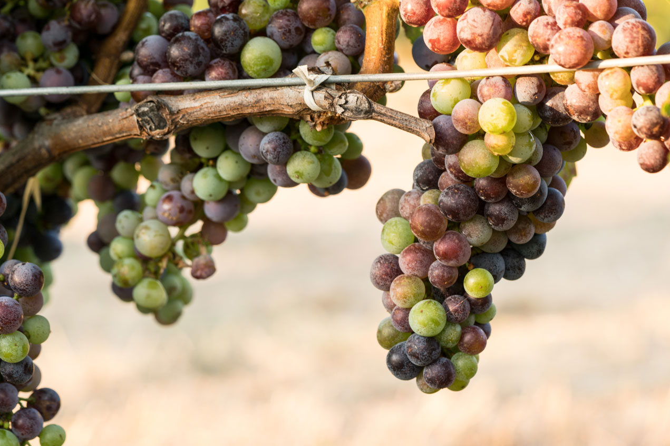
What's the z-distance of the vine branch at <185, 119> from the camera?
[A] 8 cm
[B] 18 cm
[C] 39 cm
[C]
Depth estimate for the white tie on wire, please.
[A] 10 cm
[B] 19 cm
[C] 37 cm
[C]
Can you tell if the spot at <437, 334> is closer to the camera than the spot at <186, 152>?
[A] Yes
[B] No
[A]
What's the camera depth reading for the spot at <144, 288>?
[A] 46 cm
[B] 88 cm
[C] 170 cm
[A]
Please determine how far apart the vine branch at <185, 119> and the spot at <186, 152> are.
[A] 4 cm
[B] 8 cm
[A]
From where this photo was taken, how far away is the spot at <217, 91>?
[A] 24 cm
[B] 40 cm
[B]
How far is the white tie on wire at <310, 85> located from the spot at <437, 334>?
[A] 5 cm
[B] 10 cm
[B]
